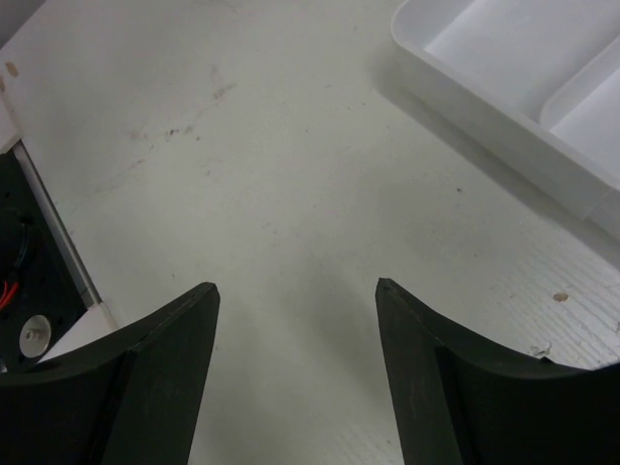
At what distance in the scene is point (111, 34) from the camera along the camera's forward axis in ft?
1.19

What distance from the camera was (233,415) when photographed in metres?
0.22

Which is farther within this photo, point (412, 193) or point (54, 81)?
point (54, 81)

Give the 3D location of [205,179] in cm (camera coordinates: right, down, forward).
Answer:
(-7.2, -3.6, 27.3)

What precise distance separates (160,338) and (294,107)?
0.20 metres

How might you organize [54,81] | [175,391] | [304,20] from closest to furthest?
1. [175,391]
2. [304,20]
3. [54,81]

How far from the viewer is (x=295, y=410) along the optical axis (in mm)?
208

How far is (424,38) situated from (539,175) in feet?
0.35

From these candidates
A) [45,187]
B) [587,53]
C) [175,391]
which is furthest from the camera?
[45,187]

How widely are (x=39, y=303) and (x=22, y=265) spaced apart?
0.116 feet

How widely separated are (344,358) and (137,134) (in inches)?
9.25

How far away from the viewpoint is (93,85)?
0.35 metres

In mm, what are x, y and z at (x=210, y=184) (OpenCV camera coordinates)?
(-68, -33, 270)

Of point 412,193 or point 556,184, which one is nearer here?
point 556,184

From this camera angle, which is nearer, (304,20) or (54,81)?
(304,20)

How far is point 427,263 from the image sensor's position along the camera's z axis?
206 millimetres

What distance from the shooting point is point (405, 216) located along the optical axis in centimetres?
21.7

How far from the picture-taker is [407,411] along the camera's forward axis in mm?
105

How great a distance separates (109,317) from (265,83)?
0.19 metres

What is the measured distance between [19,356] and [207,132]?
0.682 ft

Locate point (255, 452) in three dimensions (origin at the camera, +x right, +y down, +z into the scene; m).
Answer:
(-0.029, 0.118, 0.209)

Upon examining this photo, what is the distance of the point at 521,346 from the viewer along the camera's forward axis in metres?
0.18

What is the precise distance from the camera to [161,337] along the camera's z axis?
9.3cm
